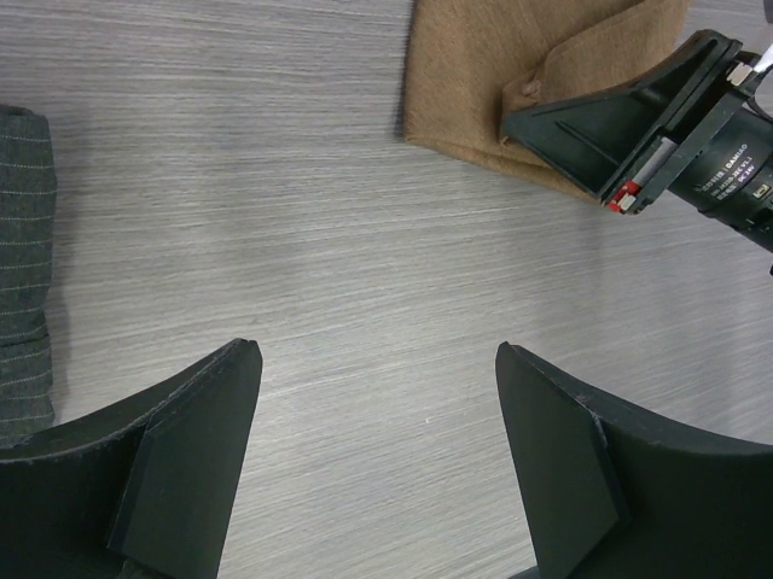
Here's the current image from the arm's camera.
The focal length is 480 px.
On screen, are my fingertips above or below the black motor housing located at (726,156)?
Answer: below
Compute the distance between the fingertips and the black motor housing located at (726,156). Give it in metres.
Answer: 0.234
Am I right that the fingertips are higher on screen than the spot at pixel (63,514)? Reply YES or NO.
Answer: YES
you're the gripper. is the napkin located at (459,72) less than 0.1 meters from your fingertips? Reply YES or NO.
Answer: NO
